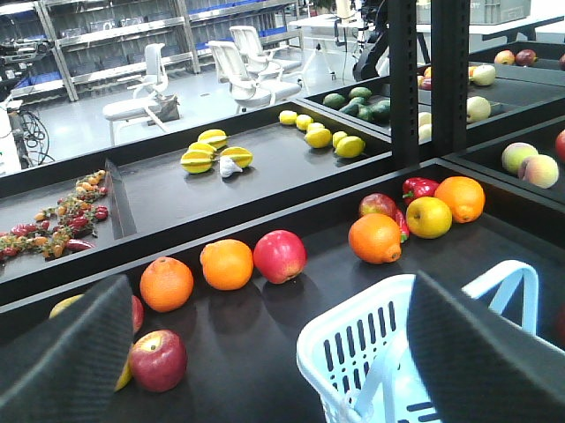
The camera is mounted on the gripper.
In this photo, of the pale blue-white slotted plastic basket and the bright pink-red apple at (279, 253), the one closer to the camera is the pale blue-white slotted plastic basket.
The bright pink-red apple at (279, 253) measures 9.0cm across.
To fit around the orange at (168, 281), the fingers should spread 8.8cm.
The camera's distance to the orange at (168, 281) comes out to 73.9cm.
